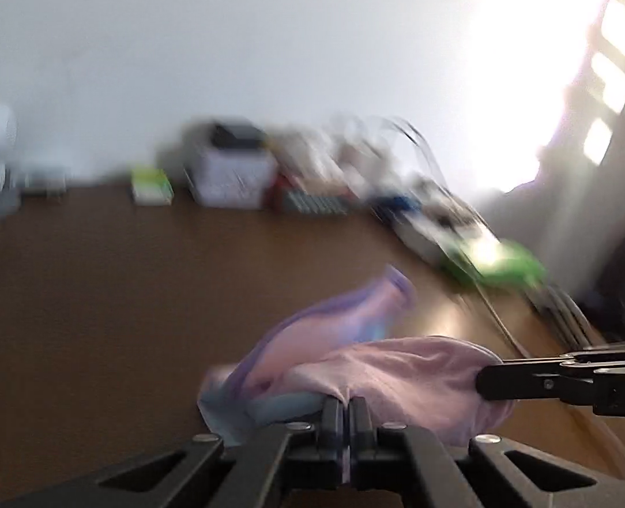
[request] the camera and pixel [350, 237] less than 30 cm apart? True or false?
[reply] False.
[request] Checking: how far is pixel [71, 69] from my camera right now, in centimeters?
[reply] Around 45.7 cm.
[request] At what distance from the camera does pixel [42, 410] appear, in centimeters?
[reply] Around 21.8 cm.
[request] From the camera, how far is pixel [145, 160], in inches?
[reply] Around 22.2 in.
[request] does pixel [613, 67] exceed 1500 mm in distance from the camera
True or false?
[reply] False.
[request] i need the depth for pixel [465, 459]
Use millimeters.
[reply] Around 85 mm.
